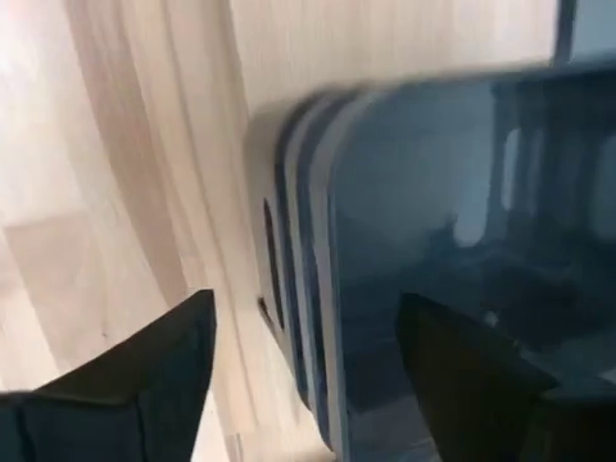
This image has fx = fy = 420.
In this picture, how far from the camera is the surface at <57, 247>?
20.7 cm

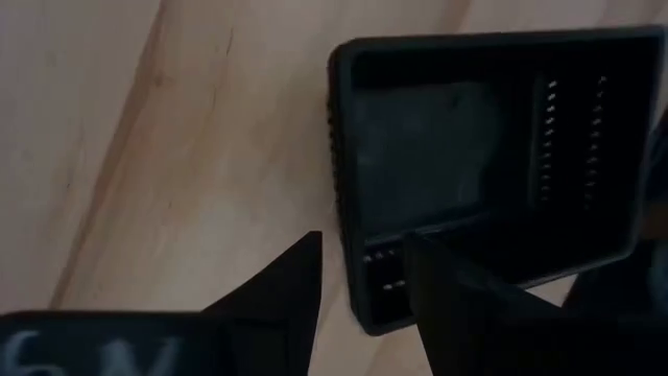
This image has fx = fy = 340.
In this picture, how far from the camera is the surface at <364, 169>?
20.0 cm

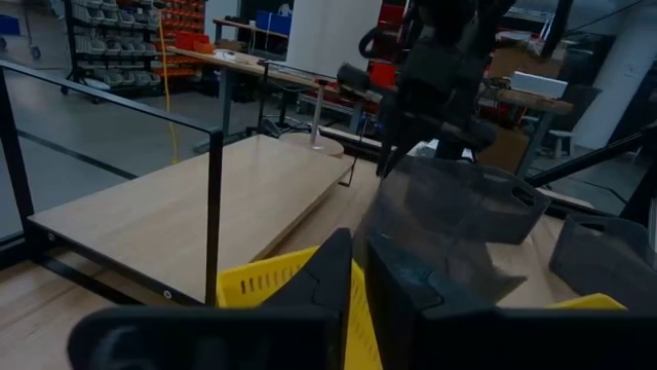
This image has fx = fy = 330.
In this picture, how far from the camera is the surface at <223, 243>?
32.9 cm

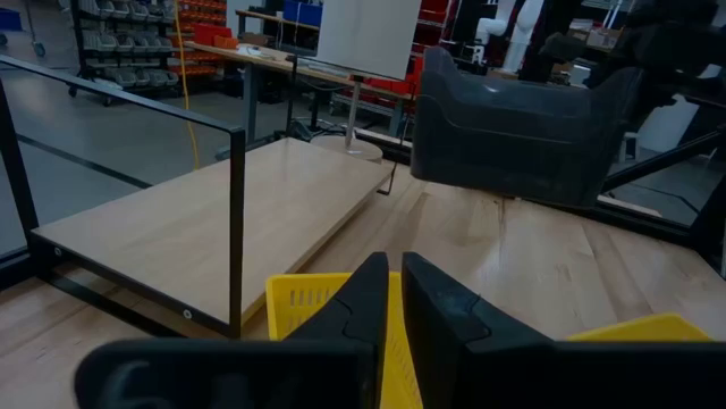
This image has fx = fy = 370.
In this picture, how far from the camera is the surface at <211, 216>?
37.9 cm

